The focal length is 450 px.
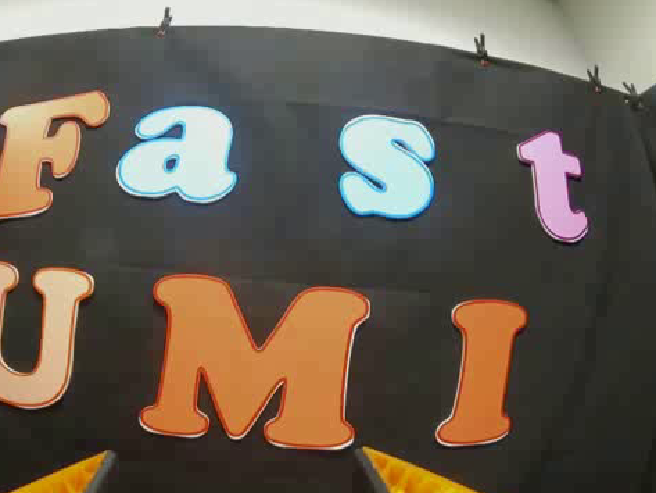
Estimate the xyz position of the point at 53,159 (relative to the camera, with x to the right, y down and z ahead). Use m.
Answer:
(-0.554, -0.217, 0.798)

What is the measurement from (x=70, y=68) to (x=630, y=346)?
146.7 cm

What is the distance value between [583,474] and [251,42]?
132.6cm

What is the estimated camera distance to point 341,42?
98.3cm

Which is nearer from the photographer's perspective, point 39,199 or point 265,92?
point 39,199

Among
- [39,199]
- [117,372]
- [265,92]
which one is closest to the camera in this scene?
[117,372]

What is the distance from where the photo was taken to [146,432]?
0.671m

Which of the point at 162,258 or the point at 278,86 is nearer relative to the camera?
the point at 162,258

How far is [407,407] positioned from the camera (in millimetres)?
743

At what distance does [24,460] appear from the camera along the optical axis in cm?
62.4

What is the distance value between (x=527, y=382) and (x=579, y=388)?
143 mm

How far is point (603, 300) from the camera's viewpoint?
2.807 ft

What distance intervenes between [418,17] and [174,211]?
5.279 ft

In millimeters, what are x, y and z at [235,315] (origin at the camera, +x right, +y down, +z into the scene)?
(-154, 134, 743)

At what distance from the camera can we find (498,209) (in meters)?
0.876

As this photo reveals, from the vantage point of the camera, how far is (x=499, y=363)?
791mm

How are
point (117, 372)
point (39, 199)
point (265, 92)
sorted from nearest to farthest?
point (117, 372) → point (39, 199) → point (265, 92)

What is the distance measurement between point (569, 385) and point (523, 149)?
57.2cm

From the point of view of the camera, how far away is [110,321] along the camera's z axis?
718mm

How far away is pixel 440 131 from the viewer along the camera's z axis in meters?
0.916

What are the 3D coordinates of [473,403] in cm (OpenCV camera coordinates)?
(27.9, 32.1, 76.5)

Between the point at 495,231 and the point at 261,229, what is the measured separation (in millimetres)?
456
